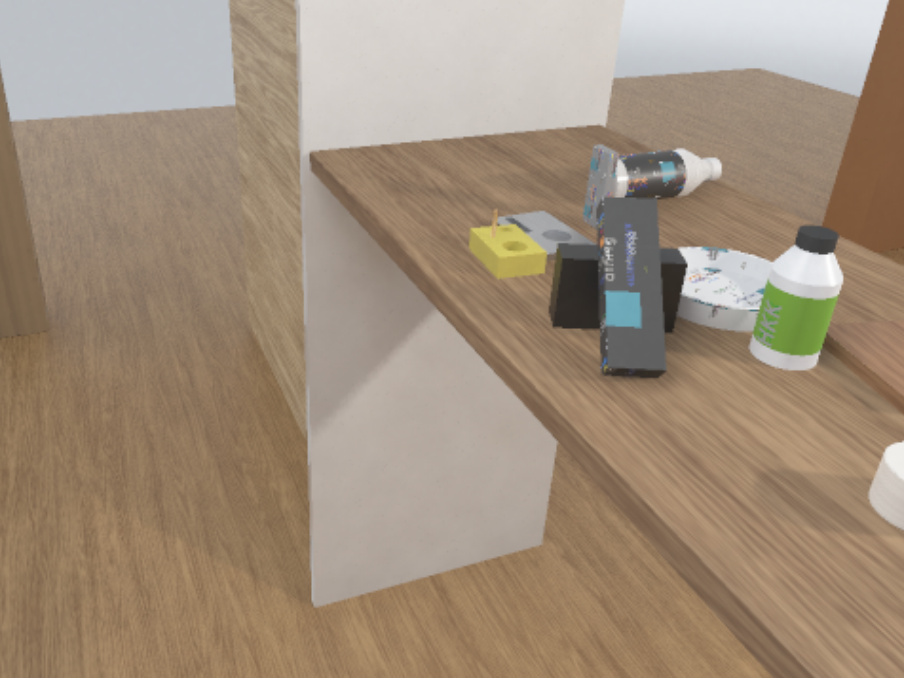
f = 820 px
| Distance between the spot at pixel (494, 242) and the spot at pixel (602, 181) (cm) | 17.0 |
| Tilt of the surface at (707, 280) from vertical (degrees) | 90 |
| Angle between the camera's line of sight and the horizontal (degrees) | 30 |
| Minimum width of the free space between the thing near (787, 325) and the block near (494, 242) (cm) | 21.3 |
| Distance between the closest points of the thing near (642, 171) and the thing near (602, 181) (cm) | 4.0 |
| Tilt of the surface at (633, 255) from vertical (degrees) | 48 |
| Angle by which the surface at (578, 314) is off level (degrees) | 90 |
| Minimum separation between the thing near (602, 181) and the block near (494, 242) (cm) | 11.4 |
